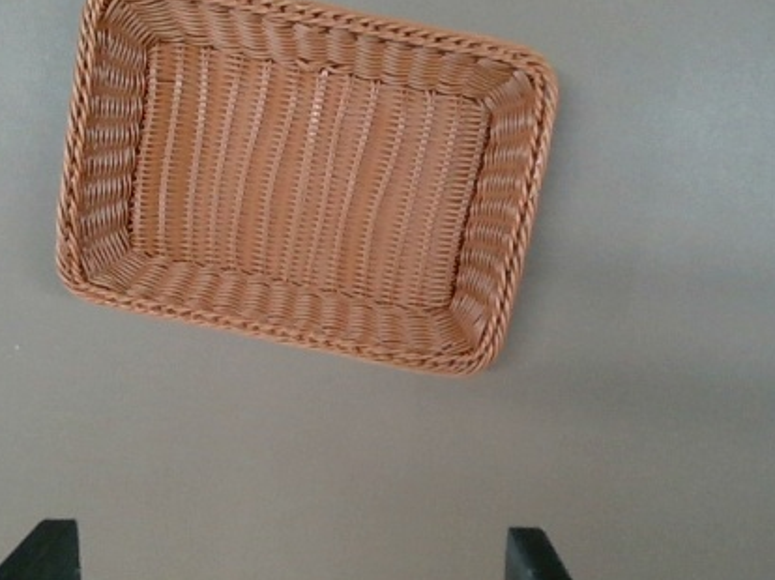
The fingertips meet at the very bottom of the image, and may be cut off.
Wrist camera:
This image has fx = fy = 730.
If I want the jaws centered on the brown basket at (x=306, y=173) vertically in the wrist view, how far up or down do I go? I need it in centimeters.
up by 12.1
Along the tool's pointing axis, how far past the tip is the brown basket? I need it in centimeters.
43.2
